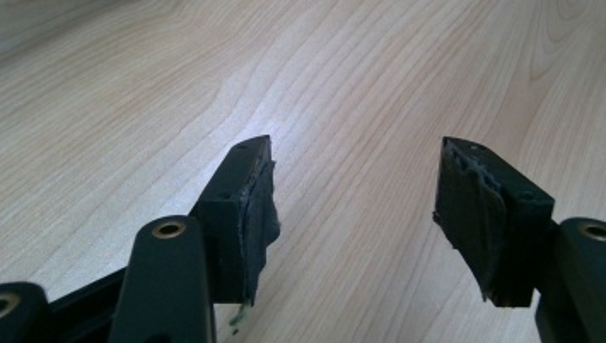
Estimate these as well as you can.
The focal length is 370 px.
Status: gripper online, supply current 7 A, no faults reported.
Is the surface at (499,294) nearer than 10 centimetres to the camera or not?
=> Yep
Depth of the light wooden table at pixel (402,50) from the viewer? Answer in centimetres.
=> 20.8 centimetres
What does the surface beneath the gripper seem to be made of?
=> It seems to be made of light wood or a wood-effect laminate.
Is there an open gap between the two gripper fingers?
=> Yes, there is
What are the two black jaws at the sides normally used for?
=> Gripping and holding objects
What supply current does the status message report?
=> 7 A
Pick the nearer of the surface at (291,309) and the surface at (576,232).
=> The surface at (576,232)
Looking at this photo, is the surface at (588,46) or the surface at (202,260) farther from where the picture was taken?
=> The surface at (588,46)
